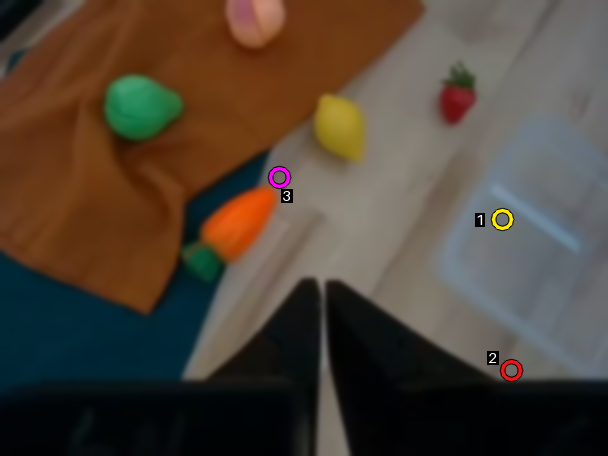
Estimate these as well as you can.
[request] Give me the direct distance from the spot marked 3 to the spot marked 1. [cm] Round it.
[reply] About 22 cm
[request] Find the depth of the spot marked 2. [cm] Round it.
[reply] About 38 cm
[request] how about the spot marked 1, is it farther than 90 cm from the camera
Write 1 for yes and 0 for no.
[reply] 0
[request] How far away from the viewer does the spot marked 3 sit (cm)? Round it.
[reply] About 37 cm
